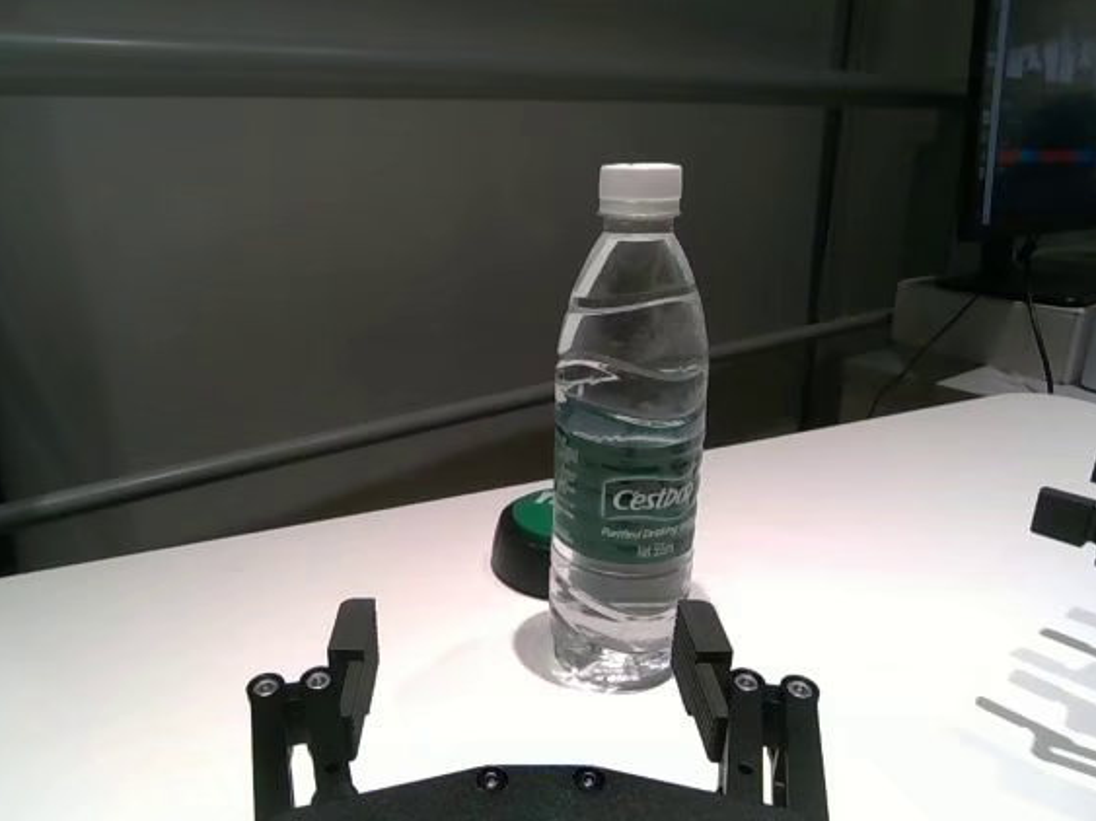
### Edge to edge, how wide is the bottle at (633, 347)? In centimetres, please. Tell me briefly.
A grasp on the bottle at (633, 347) requires a jaw opening of about 6.1 cm.

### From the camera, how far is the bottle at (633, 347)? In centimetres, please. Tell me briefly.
The distance between the lens and the bottle at (633, 347) is 29.4 cm.

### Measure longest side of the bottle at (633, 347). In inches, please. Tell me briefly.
The span of the bottle at (633, 347) along its longest direction is 8.8 in.

